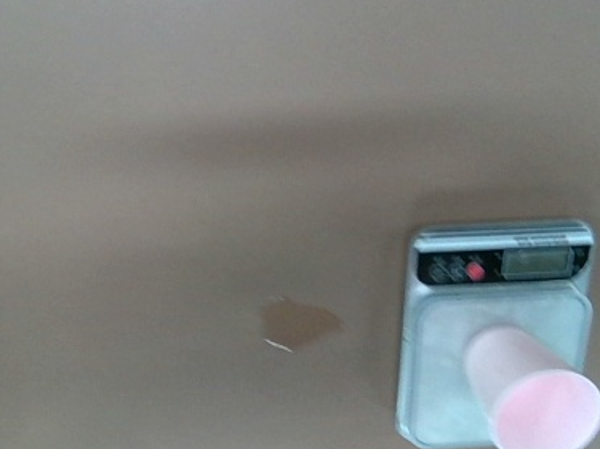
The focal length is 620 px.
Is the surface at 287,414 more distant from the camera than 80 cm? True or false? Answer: false
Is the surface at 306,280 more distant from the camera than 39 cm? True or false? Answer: true
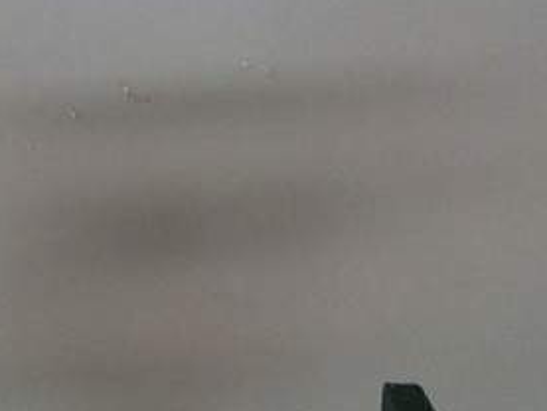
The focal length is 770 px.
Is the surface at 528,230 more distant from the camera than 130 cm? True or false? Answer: false
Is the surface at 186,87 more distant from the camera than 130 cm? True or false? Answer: false
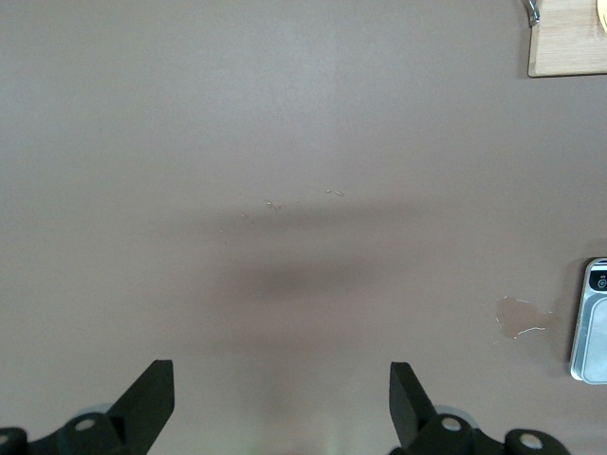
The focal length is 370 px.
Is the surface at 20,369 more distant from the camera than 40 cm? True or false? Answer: true
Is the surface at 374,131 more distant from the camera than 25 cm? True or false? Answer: true
